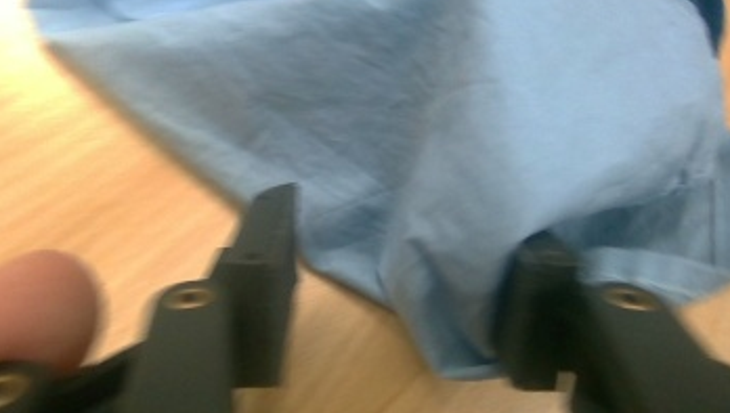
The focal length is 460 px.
[INFO] camera range to the surface at (680, 403): 5 centimeters.
[INFO] farthest of the surface at (470, 401) and the surface at (217, 319): The surface at (470, 401).
[INFO] the surface at (43, 63) distance from viewpoint: 13 centimeters.
[INFO] the surface at (303, 349) depth value: 11 centimeters.
[INFO] the surface at (384, 298) → the surface at (152, 120) length: 8 centimeters.
[INFO] the surface at (384, 298) z distance from camera: 11 centimeters.
[INFO] the surface at (152, 120) depth from viewpoint: 12 centimeters.
